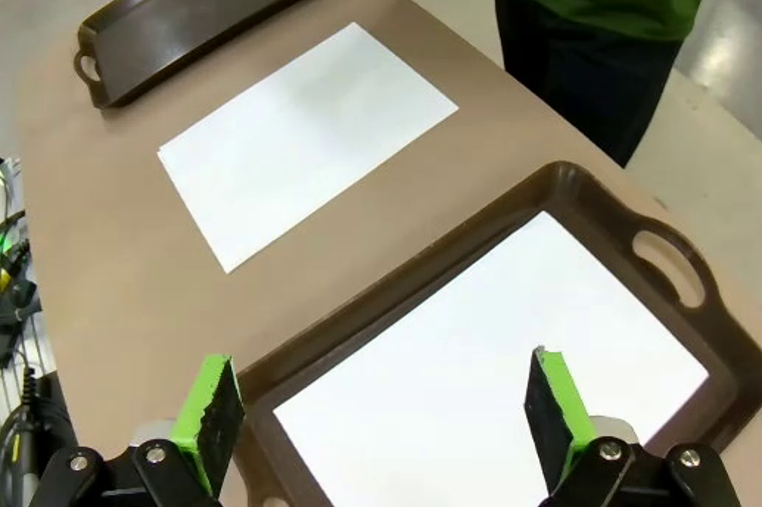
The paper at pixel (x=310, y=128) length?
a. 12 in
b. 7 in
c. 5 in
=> a
